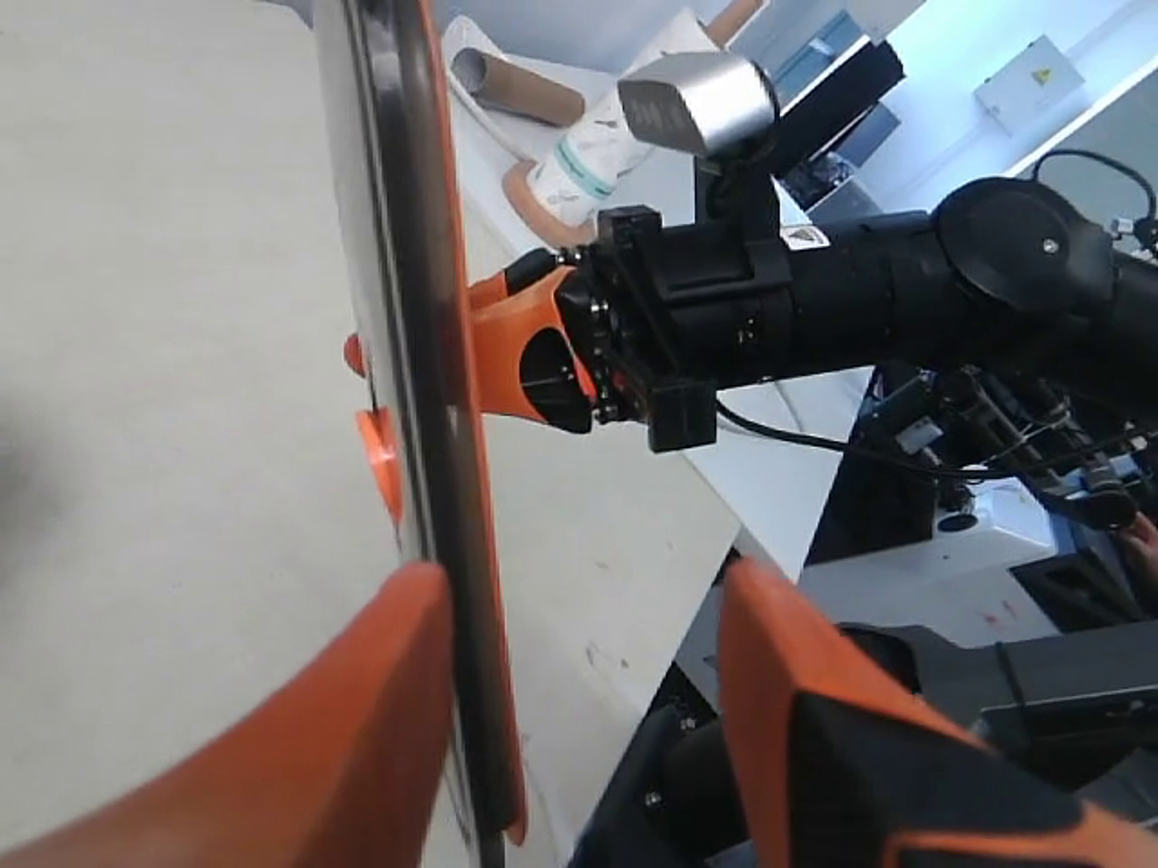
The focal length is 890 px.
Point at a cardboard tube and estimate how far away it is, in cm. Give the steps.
Pixel: (496, 82)
Edges: (508, 110), (525, 68)
Size in the image = sqrt((525 - 508)^2 + (110 - 68)^2) = 45 px
True size: about 5.7 cm
Depth = focal length * true size / size in the image = 890 * 5.7 / 45 = 112.7 cm
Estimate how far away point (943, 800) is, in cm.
6.6
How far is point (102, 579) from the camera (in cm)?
40.5
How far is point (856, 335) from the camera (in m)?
0.33
